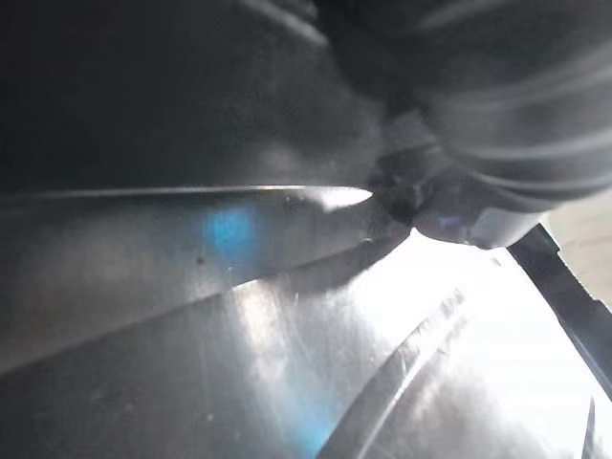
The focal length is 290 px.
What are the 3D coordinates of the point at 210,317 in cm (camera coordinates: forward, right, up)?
(8.2, -3.0, -2.2)

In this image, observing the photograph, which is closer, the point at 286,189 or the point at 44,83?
the point at 44,83

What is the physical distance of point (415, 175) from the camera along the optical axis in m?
0.121

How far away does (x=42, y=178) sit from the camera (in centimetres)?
5.7

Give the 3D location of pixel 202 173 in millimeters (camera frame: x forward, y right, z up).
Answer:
(79, -31, 19)

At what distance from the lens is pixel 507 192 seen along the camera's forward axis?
93 mm

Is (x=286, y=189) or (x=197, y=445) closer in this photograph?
(x=197, y=445)

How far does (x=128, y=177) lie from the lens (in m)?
0.068

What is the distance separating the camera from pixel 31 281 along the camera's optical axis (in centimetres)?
5.5

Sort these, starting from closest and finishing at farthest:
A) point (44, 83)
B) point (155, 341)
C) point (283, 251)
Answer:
point (44, 83), point (155, 341), point (283, 251)

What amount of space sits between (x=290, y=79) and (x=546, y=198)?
0.080 m

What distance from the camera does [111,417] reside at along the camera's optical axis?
0.062 m

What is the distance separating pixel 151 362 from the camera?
70 mm

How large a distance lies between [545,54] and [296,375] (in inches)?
3.86

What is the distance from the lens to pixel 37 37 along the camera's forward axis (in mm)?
48

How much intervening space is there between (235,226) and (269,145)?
0.026m

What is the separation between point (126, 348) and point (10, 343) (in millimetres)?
20

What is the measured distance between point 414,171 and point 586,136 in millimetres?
60

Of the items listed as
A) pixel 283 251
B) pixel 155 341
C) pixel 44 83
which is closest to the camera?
pixel 44 83

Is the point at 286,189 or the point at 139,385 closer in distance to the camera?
the point at 139,385

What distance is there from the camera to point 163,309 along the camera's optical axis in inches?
2.93

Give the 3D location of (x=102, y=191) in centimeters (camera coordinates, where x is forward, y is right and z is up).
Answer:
(6.5, -4.8, 1.1)

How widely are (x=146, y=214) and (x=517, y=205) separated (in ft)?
0.362
